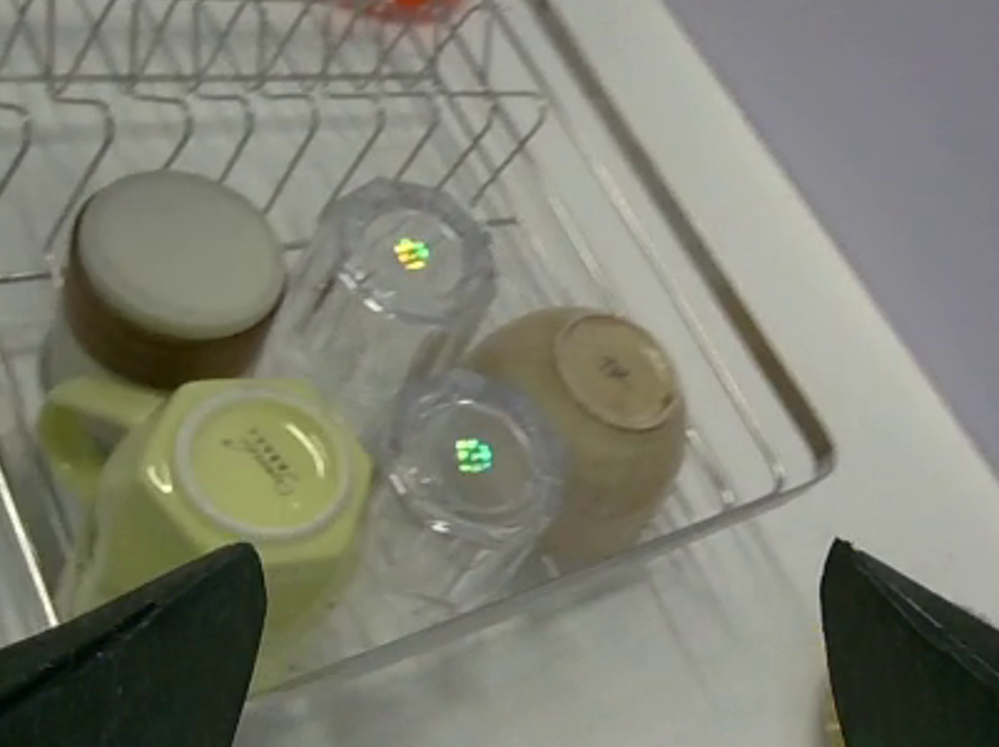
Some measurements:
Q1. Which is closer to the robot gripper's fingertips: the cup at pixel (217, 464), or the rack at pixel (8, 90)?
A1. cup

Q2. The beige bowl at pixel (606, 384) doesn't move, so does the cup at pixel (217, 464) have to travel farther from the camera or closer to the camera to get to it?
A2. farther

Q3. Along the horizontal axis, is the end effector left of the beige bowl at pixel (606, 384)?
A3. Yes

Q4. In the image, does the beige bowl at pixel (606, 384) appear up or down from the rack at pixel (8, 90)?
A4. down

